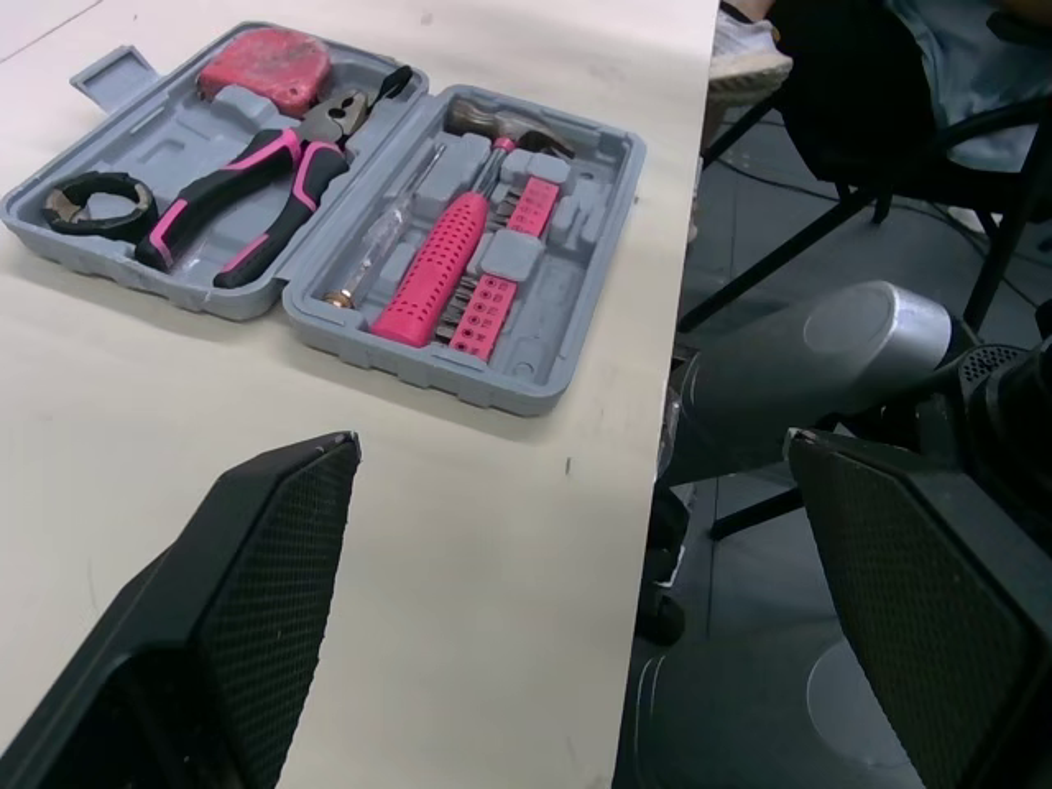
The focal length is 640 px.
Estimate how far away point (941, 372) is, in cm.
32.2
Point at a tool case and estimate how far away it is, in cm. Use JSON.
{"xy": [161, 135], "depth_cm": 30.9}
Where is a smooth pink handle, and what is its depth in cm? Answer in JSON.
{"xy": [406, 321], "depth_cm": 25.0}
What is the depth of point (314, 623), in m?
0.084
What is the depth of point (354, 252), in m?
0.277
